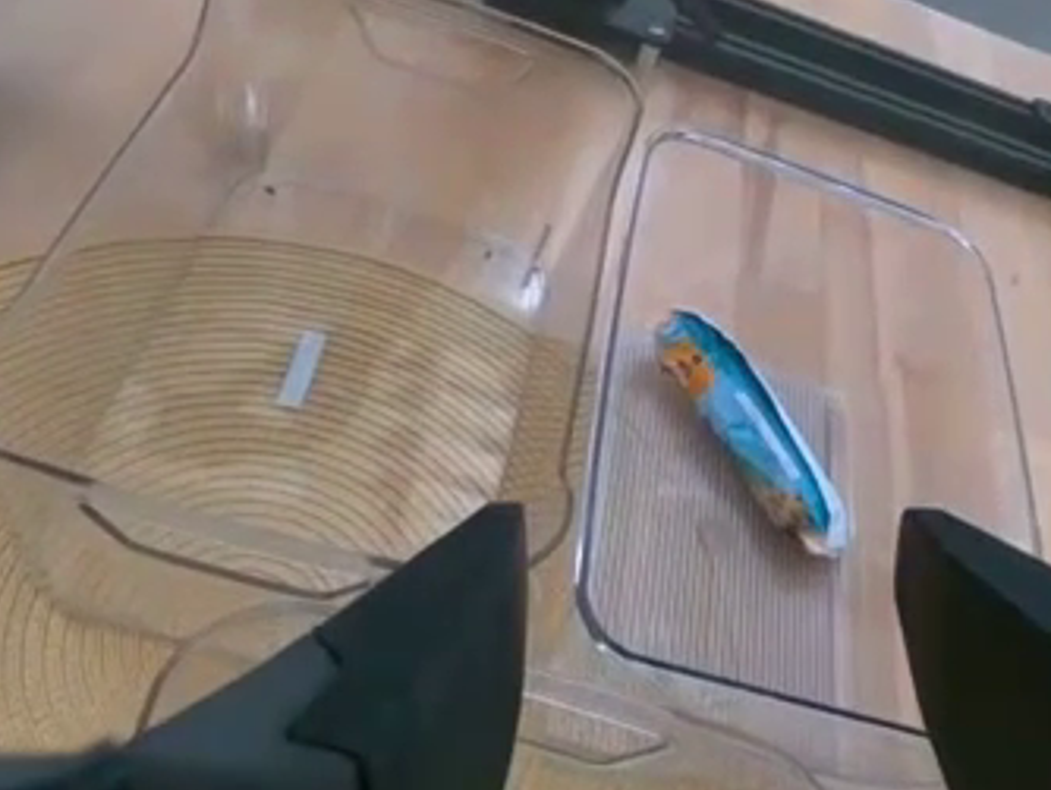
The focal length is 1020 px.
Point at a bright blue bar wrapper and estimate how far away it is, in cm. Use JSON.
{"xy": [700, 360], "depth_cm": 44.1}
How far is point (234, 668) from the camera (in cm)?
33.1
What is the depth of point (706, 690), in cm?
26.2
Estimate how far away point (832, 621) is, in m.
0.415
